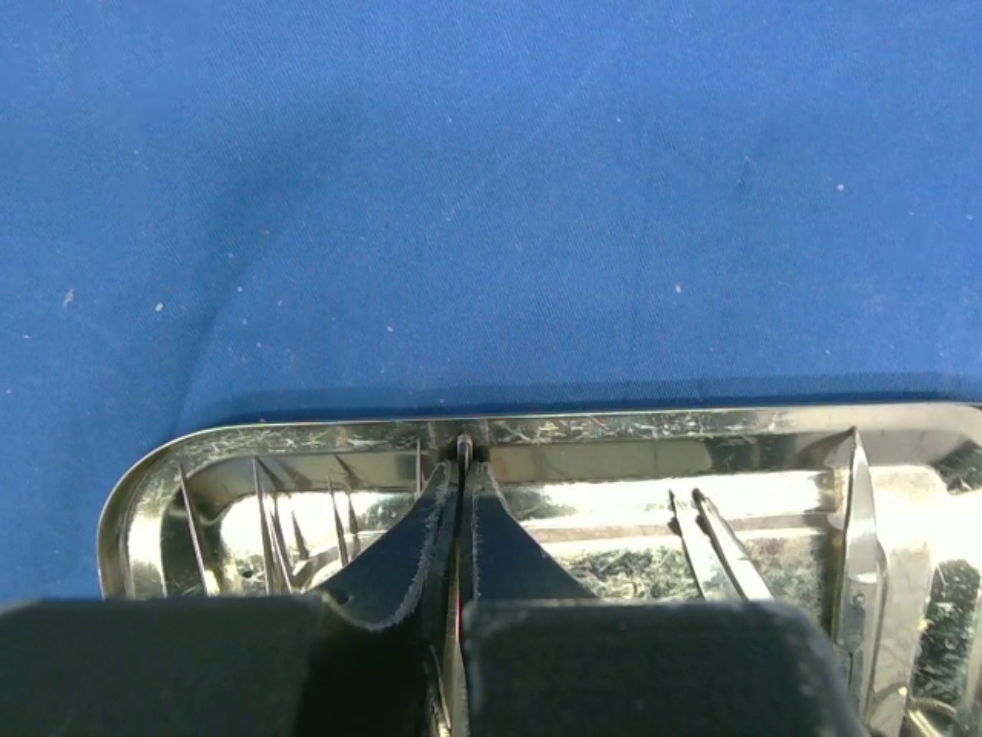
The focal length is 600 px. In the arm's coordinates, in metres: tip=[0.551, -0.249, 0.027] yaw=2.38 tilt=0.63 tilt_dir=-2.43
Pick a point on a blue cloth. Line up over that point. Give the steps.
Blue cloth: at (284, 208)
Going straight down, the gripper lands at: (467, 471)
Offset right in the image ≈ -0.040 m
Offset up in the image ≈ 0.063 m
Image right, in the arm's axes = (cos(yaw), sin(yaw)) = (cos(2.38), sin(2.38)) = (-0.724, 0.690)
Image up, in the arm's axes = (-sin(yaw), cos(yaw)) = (-0.690, -0.724)
Move = offset right × image right + offset up × image up = -0.040 × (-0.724, 0.690) + 0.063 × (-0.690, -0.724) = (-0.015, -0.073) m
New position = tip + move = (0.551, -0.249) + (-0.015, -0.073) = (0.536, -0.322) m
Length of the move = √((-0.015)² + (-0.073)²) = 0.075 m
Lined up to begin with (within 0.02 m)? 0.075 ≥ 0.02, so no
